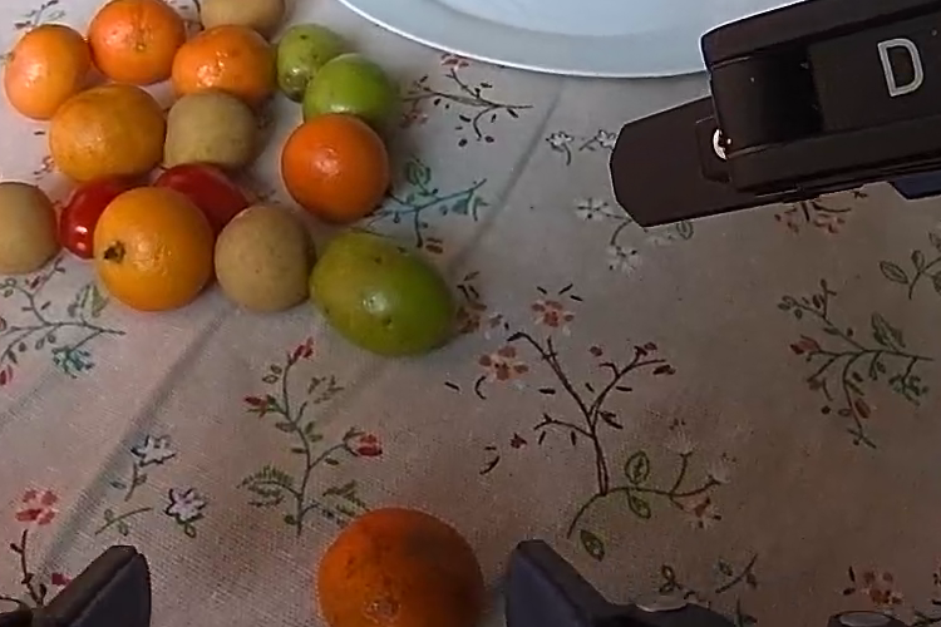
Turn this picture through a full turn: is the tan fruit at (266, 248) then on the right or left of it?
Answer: Left
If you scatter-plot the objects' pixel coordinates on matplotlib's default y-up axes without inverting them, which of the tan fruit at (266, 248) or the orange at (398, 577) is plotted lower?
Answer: The tan fruit
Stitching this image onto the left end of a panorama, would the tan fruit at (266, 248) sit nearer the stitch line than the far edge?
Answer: No
